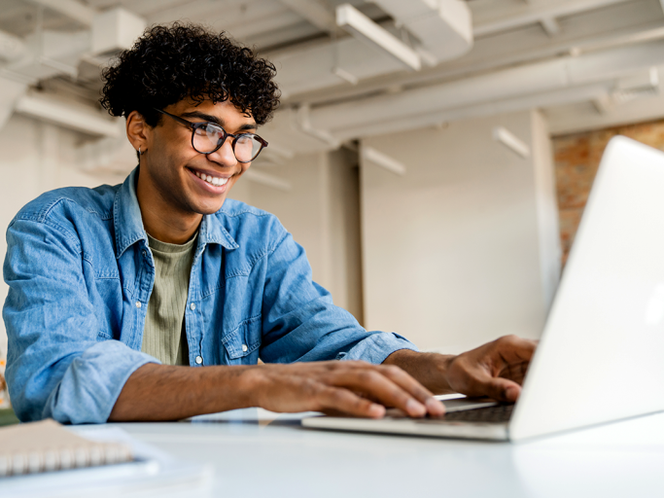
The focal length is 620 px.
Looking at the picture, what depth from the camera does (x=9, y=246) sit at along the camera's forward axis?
106 centimetres

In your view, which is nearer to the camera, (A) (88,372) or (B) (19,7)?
(A) (88,372)

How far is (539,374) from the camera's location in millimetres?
516

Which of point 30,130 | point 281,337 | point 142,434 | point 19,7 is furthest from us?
point 30,130

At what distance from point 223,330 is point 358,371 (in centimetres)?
70

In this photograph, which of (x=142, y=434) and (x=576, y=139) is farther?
(x=576, y=139)

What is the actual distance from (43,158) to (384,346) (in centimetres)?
492

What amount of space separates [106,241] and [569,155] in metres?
6.22

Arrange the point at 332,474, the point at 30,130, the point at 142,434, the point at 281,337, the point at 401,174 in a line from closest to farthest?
the point at 332,474
the point at 142,434
the point at 281,337
the point at 30,130
the point at 401,174

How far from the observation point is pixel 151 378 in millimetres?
814

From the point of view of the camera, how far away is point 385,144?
257 inches

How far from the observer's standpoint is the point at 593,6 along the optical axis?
160 inches

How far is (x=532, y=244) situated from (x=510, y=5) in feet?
7.19

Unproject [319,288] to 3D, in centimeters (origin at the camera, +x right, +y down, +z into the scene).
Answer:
(-3, 9, 144)

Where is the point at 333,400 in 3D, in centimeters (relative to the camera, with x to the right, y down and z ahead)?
(0, 16, 68)

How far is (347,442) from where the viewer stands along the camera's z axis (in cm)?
60

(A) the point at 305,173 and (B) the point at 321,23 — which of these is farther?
(A) the point at 305,173

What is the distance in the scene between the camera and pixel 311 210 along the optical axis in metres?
6.79

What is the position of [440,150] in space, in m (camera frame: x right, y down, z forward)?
(1.09, -0.99, 6.21)

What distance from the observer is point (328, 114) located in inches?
207

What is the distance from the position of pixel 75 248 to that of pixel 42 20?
398 centimetres

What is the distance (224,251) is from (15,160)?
4429 mm

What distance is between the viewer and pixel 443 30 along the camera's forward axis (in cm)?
370
